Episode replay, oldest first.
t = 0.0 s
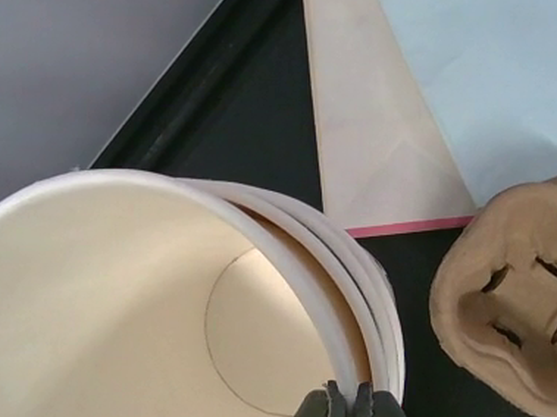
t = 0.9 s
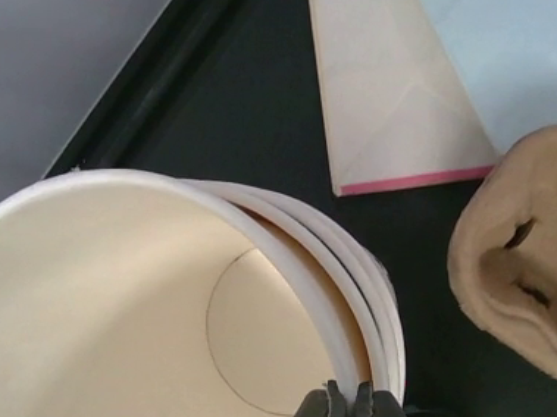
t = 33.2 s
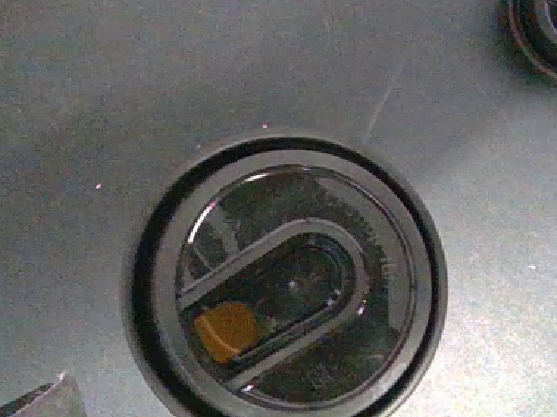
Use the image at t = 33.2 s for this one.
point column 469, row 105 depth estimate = 29 cm
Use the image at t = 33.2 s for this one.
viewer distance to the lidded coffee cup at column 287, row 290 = 15 cm
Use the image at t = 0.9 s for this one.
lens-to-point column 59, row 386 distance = 15 cm
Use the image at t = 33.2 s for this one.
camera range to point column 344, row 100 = 28 cm
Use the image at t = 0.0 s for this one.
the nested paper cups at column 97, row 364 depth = 15 cm
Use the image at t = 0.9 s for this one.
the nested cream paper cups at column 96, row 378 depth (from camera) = 15 cm
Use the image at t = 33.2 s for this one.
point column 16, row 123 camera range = 27 cm
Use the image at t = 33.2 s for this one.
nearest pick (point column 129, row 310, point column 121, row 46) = point column 129, row 310
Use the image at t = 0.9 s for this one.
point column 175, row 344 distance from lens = 17 cm
